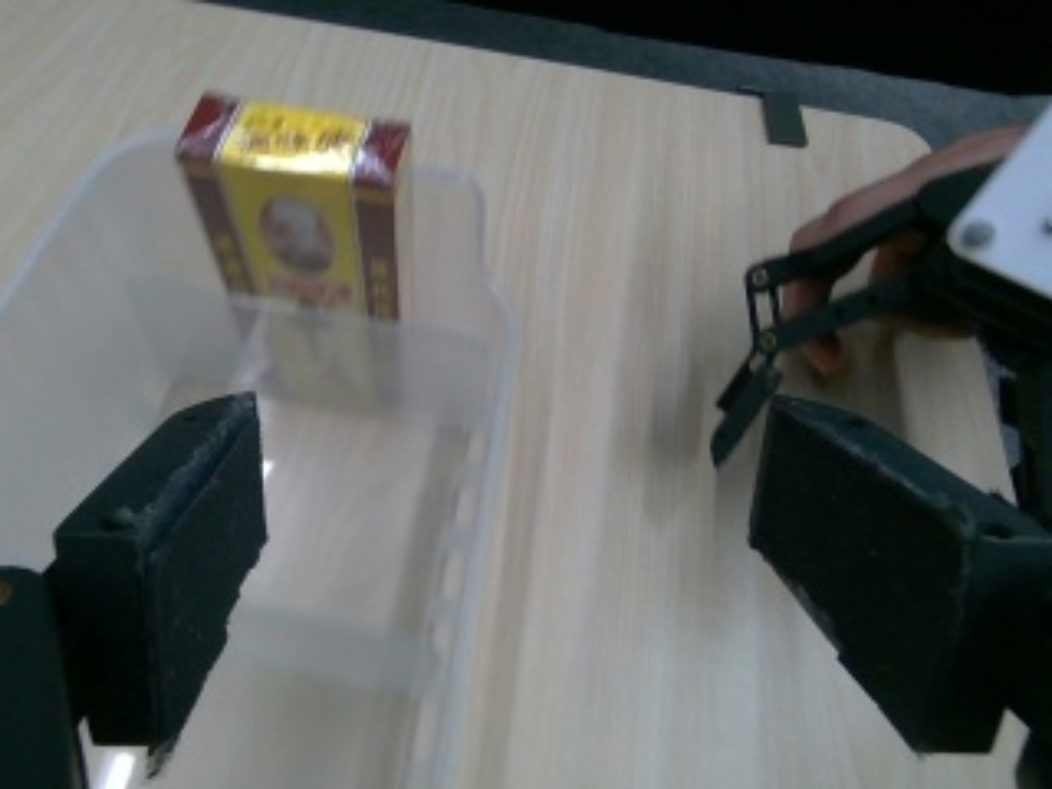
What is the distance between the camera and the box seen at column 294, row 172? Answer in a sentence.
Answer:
It's roughly 186mm from the lens.
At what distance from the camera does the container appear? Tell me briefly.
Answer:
253mm.
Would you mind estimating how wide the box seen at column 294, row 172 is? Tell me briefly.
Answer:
The box seen at column 294, row 172: about 60mm.
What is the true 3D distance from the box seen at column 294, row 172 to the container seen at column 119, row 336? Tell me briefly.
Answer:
Looks like 108mm.
